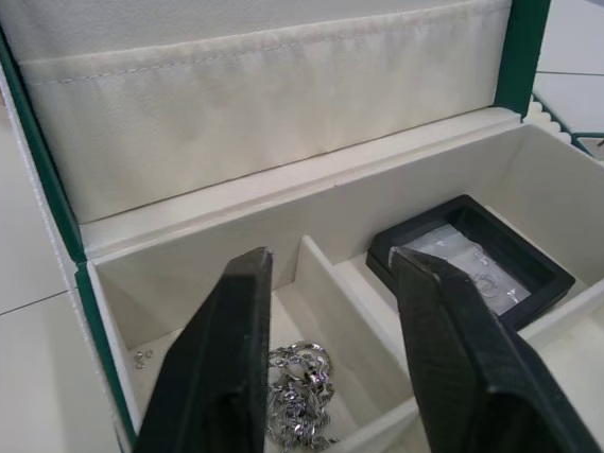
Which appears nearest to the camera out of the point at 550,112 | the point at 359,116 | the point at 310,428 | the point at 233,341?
the point at 233,341

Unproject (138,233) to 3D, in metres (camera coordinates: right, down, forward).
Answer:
(-0.055, 0.002, 0.141)

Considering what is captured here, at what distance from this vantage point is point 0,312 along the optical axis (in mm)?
181

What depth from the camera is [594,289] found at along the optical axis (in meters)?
0.168

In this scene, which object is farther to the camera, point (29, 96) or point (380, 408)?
point (380, 408)

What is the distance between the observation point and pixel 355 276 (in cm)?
20.1

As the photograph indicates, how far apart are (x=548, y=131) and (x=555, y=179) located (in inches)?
0.97

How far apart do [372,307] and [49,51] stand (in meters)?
0.155

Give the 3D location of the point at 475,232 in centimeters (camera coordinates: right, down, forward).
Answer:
(9.1, 0.3, 22.2)

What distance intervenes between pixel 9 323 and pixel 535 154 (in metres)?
0.260

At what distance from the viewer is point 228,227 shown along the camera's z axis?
5.86 inches

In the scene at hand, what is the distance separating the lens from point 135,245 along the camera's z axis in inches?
5.45

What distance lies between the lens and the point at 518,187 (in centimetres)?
22.5

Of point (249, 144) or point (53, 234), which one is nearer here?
point (53, 234)

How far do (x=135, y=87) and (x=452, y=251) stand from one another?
0.531 feet

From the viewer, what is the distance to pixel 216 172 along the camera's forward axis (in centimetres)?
16.3

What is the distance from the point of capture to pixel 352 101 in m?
0.181

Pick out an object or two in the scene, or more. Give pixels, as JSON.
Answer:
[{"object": "silver chain", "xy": [300, 391]}]
